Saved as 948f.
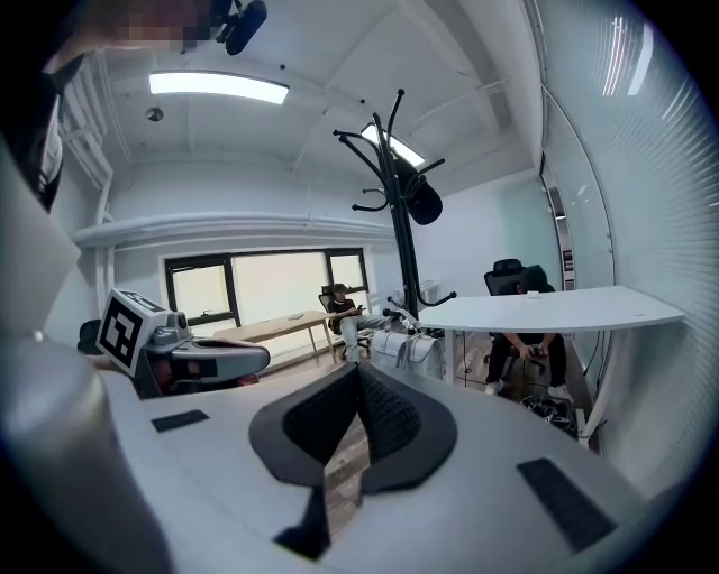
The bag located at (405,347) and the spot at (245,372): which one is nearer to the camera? spot at (245,372)
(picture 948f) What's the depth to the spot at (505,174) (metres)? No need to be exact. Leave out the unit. 2.2
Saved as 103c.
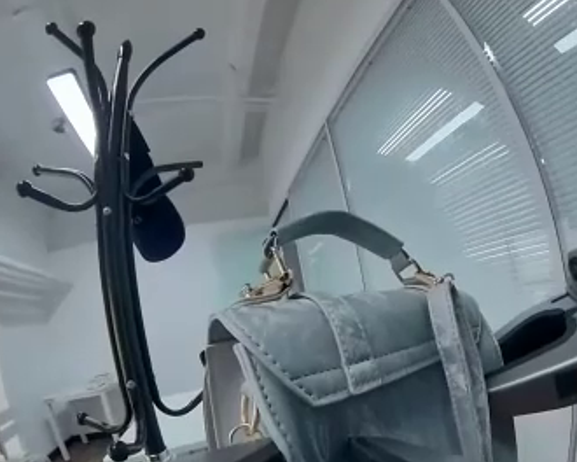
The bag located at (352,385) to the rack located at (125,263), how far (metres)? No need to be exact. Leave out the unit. 0.4
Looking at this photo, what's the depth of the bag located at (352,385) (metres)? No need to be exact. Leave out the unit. 0.1
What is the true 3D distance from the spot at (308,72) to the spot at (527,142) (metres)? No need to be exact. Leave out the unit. 1.9
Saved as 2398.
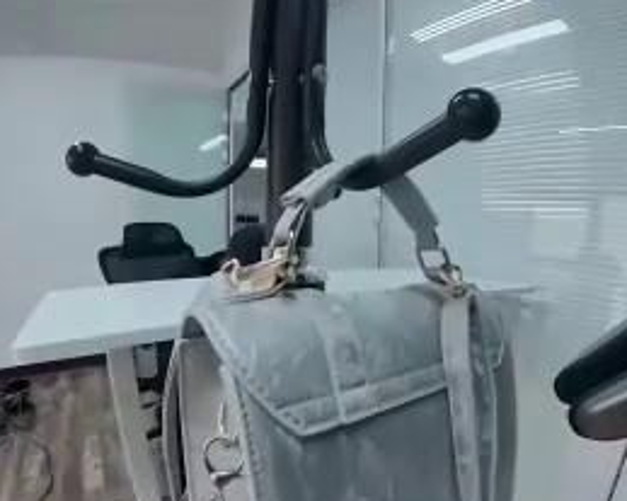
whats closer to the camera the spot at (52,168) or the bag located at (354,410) bag located at (354,410)
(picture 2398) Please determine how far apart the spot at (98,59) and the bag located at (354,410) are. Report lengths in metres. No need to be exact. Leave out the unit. 3.8
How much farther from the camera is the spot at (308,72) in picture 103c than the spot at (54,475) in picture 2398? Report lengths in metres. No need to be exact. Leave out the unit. 0.8
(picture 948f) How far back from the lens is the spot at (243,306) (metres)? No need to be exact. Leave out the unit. 2.3
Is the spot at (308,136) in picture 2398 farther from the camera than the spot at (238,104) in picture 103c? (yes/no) no
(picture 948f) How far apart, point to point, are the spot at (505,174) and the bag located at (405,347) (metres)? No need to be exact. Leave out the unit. 3.8
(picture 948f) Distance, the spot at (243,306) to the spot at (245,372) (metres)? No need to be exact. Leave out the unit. 2.8
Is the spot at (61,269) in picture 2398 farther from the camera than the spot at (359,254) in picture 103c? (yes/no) yes
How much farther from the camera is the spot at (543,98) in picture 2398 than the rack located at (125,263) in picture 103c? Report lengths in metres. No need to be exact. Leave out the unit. 0.7
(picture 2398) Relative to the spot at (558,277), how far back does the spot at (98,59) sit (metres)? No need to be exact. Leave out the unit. 1.9
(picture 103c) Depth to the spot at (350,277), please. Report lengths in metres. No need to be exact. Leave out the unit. 1.8
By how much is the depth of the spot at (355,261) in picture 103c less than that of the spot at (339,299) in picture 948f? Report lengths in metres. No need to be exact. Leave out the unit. 1.1
